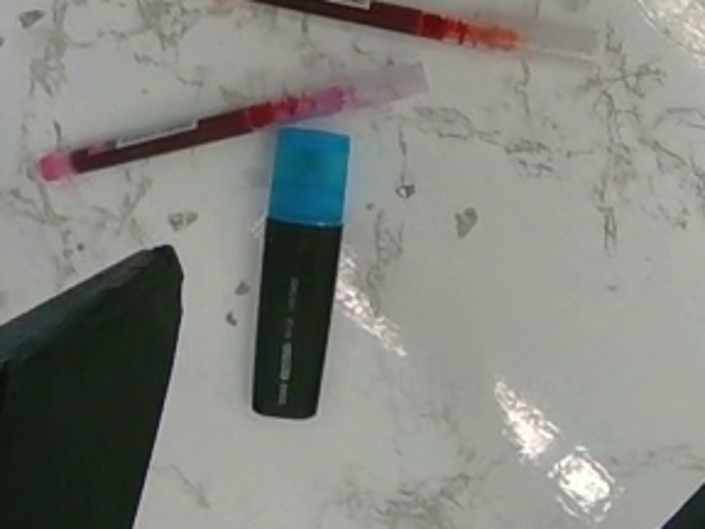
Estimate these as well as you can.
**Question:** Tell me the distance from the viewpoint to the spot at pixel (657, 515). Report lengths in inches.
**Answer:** 14.9 in

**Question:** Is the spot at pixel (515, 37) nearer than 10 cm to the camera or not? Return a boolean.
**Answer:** false

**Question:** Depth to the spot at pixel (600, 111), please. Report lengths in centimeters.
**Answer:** 34.7 cm

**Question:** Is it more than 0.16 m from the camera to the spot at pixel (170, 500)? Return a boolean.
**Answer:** true

